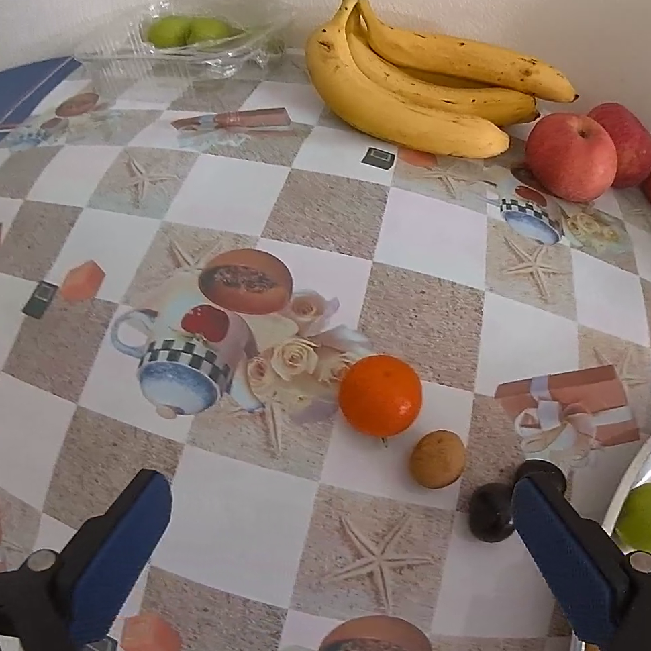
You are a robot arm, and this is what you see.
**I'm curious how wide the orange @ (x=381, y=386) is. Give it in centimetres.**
I'd put it at 3.5 cm.

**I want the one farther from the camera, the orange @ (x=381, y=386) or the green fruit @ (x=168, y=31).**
The green fruit.

